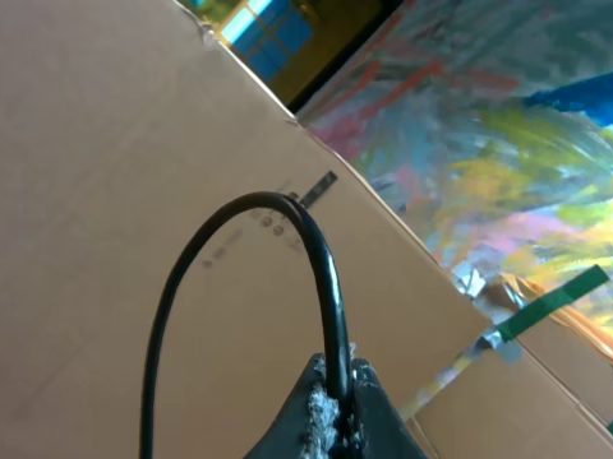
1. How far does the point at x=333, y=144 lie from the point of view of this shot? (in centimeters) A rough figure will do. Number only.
196
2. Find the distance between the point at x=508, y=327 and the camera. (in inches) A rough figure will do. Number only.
38
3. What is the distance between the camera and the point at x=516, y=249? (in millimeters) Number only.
1050
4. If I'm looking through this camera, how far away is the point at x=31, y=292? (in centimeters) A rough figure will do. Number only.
53
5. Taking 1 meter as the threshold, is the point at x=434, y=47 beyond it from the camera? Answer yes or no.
yes
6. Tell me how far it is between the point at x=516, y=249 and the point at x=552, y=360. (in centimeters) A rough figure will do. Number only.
30
